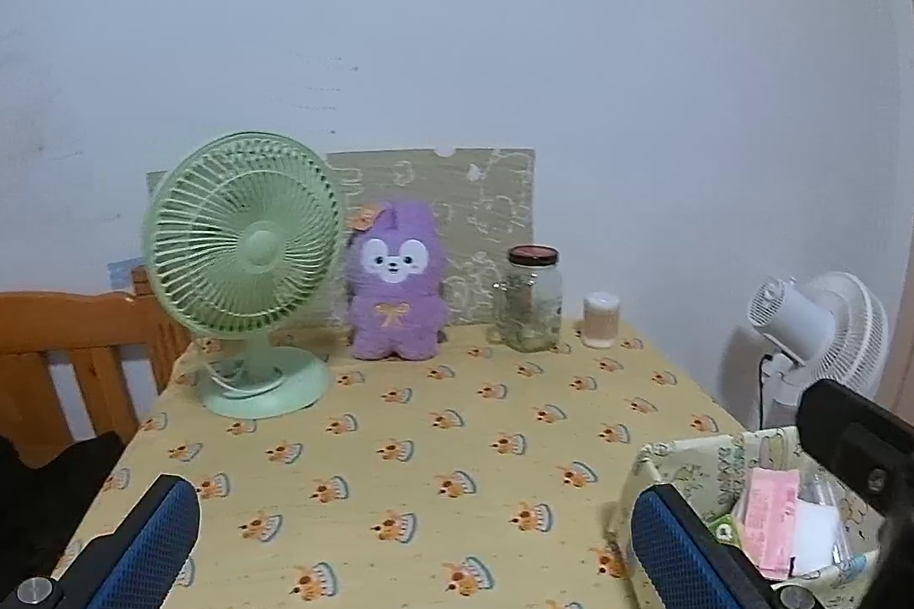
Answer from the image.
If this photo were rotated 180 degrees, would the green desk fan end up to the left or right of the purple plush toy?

right

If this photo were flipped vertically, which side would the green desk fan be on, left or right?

left

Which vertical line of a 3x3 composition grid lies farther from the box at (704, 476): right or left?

left

